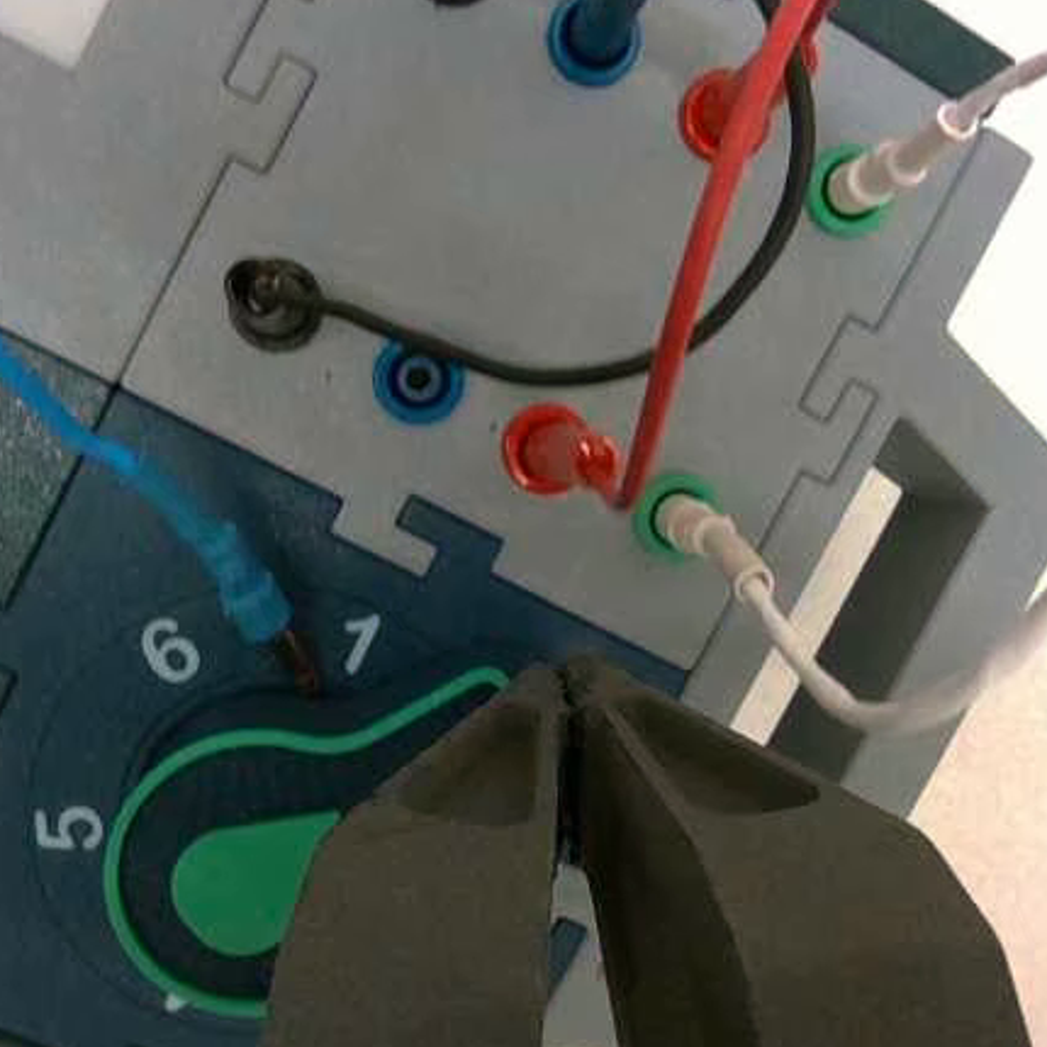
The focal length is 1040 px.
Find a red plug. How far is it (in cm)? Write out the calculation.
Position in the image: (549, 434)
Endpoints: (560, 405), (560, 493)
Size in the image = 493 − 405 = 88 px
Actual size ≈ 1.3 cm
Distance = focal length × actual size / size in the image = 1040 × 1.3 / 88 = 15.4 cm
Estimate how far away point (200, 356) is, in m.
0.150
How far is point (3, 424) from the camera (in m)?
0.148
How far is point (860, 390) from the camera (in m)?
0.164
